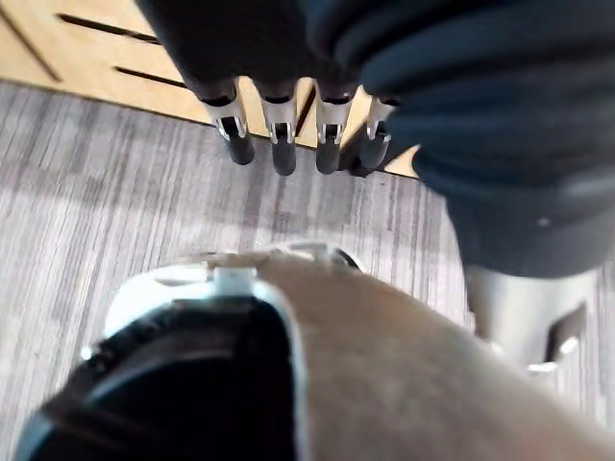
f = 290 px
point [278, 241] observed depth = 709mm.
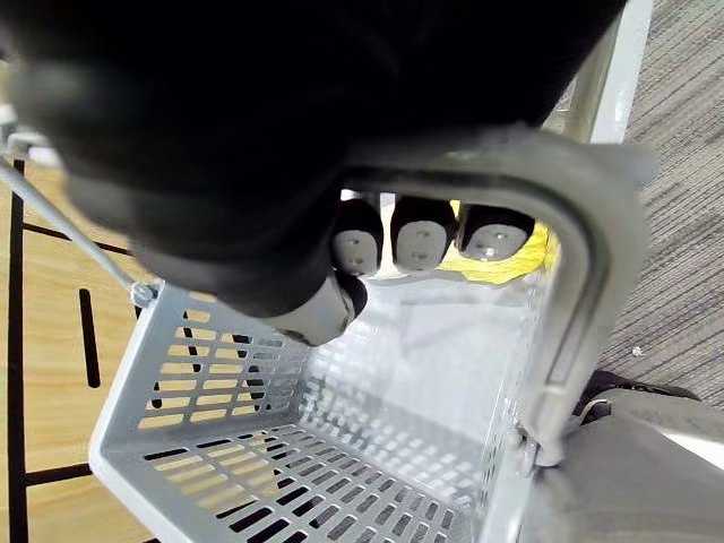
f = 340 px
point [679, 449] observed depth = 189mm.
